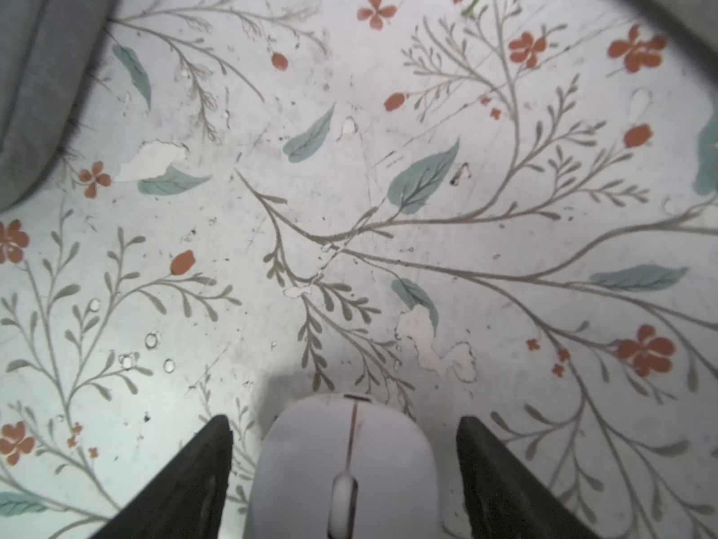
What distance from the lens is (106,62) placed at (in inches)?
5.00

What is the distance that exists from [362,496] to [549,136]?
0.12m

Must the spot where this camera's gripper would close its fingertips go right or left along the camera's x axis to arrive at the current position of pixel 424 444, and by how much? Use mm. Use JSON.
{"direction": "right", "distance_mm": 23}

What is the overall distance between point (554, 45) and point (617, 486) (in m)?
0.14

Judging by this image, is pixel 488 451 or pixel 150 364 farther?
pixel 150 364

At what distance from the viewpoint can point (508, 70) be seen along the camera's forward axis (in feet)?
0.37

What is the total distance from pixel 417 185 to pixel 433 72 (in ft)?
0.14

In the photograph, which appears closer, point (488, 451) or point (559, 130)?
point (488, 451)

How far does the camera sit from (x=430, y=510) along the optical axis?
3.31 inches

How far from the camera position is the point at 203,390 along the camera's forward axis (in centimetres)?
11.2

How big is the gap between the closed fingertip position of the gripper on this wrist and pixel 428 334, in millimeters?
42

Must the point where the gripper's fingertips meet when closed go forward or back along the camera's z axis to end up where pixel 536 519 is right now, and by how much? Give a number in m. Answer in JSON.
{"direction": "back", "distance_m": 0.034}

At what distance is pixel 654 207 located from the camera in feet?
0.34

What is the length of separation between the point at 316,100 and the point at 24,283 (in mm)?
144

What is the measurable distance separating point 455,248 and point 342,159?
0.05m

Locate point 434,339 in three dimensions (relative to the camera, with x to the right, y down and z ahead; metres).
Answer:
(0.026, 0.023, 0.107)

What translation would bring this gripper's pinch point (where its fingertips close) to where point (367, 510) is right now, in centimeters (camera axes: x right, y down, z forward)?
(0.6, 1.1, -1.3)

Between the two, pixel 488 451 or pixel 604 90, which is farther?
pixel 604 90

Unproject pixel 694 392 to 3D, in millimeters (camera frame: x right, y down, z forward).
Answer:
(104, 36, 100)

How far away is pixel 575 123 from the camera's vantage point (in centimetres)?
10.9

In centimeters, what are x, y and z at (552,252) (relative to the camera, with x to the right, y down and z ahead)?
(6.6, -0.6, 10.6)

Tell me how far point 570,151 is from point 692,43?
53 millimetres

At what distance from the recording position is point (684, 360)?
101 mm

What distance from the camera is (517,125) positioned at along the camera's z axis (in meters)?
0.11

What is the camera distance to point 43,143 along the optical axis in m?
0.12
